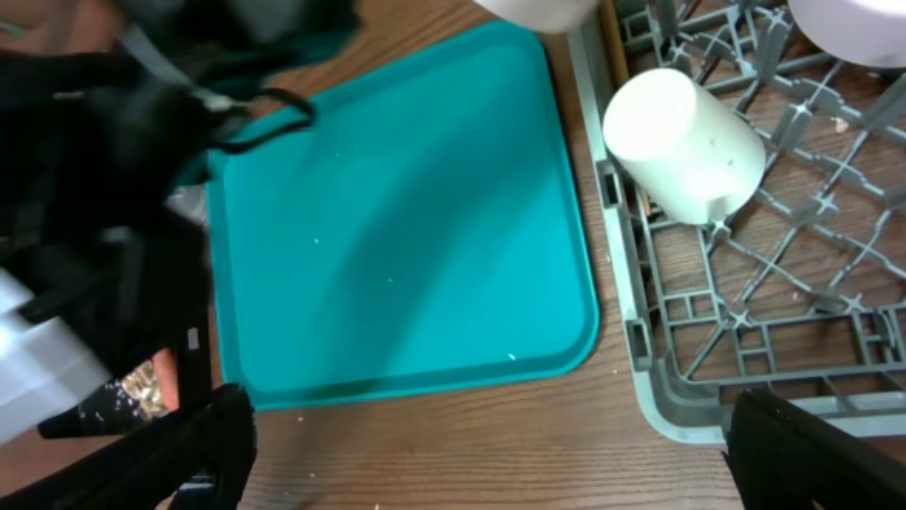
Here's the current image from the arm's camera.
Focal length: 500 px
1. remaining end effector advance to the teal plastic tray near (404, 285)? In centimetres, please.
32.8 cm
2. Left/right offset of the teal plastic tray near (404, 285) with respect to the end effector? In centimetres, please.
Left by 8.2 cm
